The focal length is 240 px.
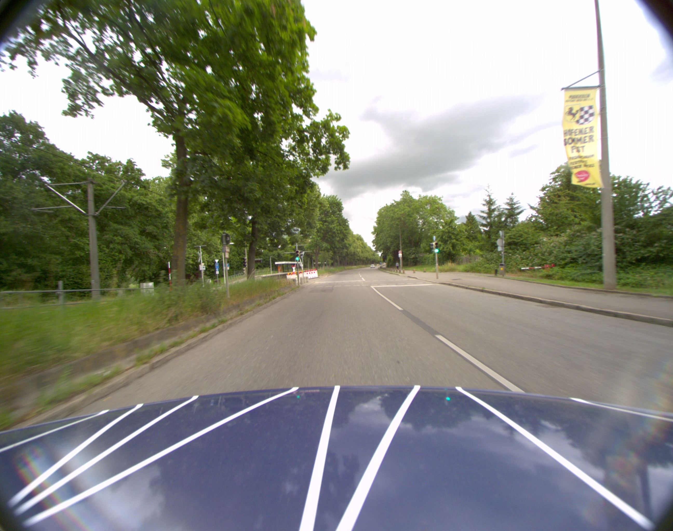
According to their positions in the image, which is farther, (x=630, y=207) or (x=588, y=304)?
(x=630, y=207)

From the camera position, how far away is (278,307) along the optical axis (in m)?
10.1

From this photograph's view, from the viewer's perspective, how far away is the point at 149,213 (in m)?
28.3

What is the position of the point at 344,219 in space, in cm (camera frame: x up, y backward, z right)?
(937, -4542, 121)

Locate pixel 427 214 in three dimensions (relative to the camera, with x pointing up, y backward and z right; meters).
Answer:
(9.88, -43.82, 16.69)

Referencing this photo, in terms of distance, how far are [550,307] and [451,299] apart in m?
3.51

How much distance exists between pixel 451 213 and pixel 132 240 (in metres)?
50.0

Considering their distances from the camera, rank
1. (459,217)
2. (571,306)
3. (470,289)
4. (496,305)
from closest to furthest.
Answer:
(571,306) → (496,305) → (470,289) → (459,217)

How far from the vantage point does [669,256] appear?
1415 cm

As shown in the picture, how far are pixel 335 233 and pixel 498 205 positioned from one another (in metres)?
23.5

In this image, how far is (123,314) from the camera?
453 cm

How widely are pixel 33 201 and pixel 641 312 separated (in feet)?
94.6

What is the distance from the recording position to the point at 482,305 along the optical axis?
929 cm

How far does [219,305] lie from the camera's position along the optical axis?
6725 mm

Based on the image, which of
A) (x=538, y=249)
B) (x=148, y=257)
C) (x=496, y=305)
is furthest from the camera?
(x=148, y=257)

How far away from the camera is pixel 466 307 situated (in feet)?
29.5

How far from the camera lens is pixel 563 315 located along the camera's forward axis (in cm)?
724

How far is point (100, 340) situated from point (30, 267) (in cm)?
2095

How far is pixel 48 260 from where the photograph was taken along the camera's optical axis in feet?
52.2

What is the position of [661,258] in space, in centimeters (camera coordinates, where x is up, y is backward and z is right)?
(60, -1423, 1950)

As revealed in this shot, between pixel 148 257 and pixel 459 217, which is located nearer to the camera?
pixel 148 257

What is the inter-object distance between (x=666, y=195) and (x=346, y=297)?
2128cm
